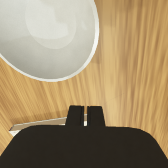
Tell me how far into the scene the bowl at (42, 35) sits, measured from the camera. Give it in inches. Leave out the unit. 5.8
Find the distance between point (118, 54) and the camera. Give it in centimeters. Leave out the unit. 15.1
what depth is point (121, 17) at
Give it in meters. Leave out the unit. 0.130
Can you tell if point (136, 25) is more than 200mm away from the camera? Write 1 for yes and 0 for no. 0
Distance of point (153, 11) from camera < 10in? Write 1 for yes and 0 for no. 1
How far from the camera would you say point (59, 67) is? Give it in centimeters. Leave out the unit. 14.8
